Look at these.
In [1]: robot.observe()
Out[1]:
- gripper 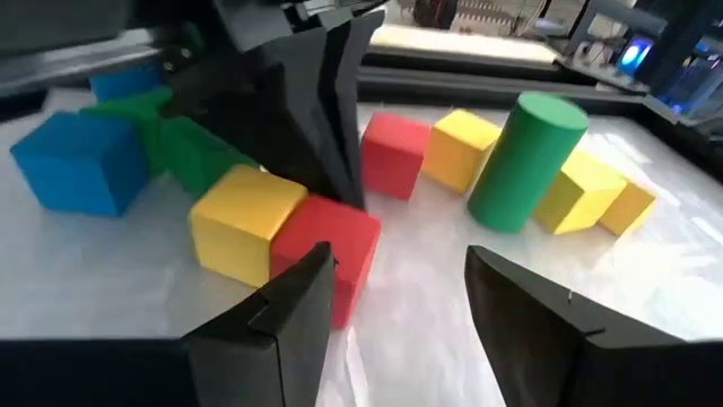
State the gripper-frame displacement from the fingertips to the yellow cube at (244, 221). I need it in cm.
It needs 4.9 centimeters left, 0.8 centimeters up and 1.5 centimeters forward.
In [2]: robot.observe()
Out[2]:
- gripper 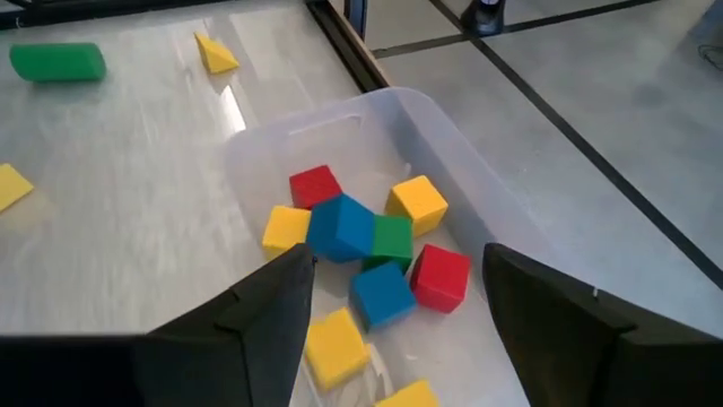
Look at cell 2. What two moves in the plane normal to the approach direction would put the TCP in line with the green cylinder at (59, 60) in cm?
Jog 28.1 centimeters left and 6.1 centimeters up.
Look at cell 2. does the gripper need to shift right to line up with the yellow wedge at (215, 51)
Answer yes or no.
No.
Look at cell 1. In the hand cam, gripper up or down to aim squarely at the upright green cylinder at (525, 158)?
Nudge it up.
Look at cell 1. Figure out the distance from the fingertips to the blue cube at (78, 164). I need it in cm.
The blue cube at (78, 164) is 11.8 centimeters away.
